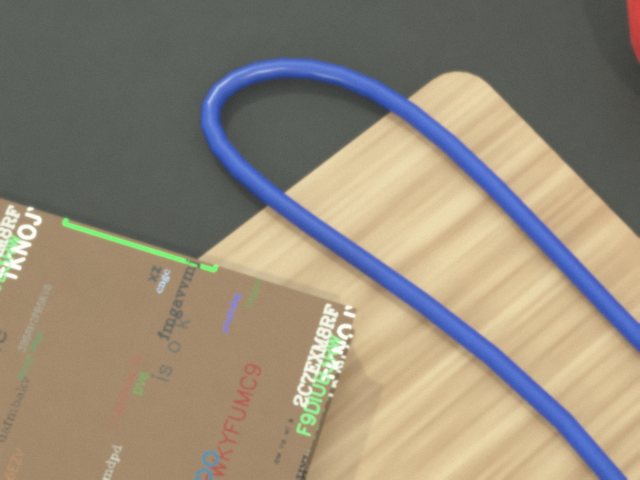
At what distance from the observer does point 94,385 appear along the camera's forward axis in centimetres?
35.5

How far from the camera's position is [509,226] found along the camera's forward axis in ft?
1.282

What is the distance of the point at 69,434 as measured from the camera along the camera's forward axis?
0.350 metres

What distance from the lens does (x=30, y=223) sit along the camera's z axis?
14.57 inches

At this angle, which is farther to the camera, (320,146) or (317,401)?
(320,146)

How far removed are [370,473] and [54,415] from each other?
0.081 m

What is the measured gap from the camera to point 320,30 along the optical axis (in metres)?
0.413

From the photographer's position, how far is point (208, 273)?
0.365 metres

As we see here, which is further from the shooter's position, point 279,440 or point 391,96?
point 391,96

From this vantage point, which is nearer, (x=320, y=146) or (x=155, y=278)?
(x=155, y=278)

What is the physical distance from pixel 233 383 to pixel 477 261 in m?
0.077

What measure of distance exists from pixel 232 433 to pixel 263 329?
0.028 m

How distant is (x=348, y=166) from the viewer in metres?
0.397

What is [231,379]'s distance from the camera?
0.355m

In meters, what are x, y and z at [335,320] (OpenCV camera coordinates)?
(0.004, 0.020, 0.361)

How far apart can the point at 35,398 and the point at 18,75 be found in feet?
0.336

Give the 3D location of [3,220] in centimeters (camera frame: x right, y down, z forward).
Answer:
(-8.2, -0.5, 37.0)

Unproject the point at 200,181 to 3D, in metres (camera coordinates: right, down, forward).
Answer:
(-0.033, -0.016, 0.396)

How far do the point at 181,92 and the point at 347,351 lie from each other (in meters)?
0.090

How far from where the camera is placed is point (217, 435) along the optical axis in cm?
35.0

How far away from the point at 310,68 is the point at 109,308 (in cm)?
9.2
